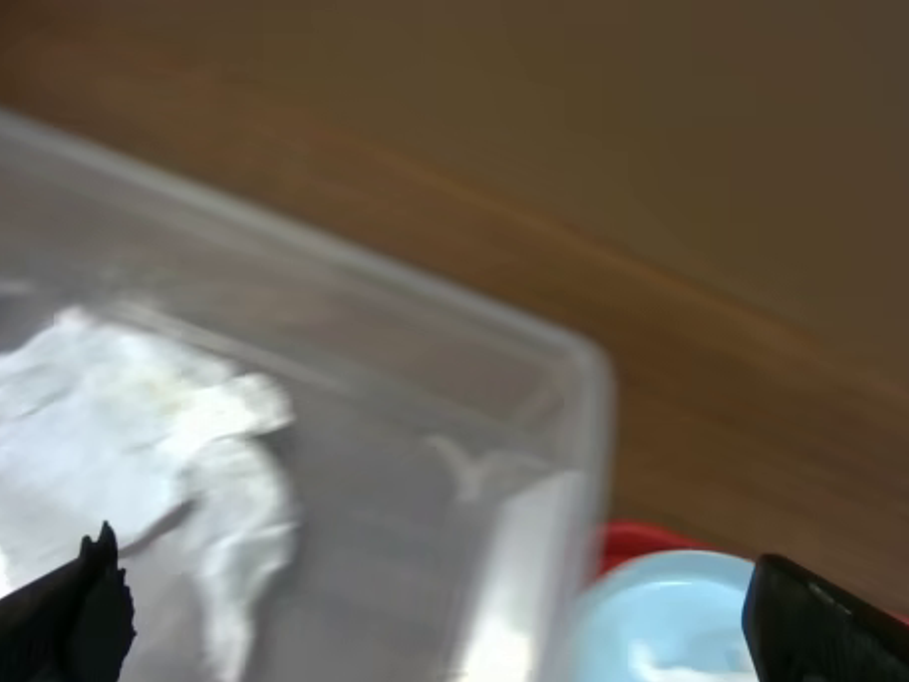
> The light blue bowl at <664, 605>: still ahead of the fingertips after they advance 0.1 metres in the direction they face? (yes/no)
yes
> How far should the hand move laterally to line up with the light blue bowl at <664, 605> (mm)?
right: 110 millimetres
